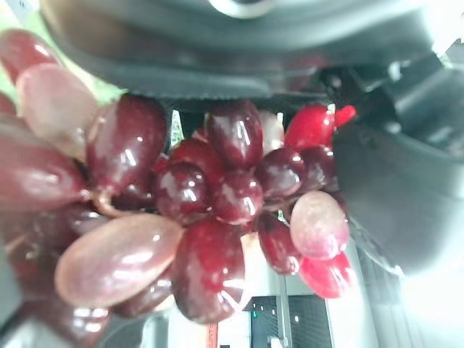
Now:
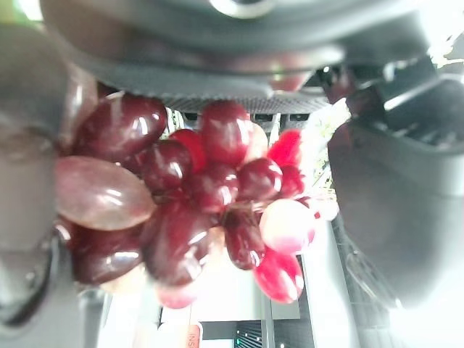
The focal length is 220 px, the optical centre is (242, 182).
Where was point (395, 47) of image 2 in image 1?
on the gripper
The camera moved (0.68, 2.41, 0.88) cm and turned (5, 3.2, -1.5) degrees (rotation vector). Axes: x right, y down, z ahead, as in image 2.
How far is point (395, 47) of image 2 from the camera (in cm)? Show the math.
In image 1: it moves with the camera, so can't triangulate
Depth ~ 5.0 cm
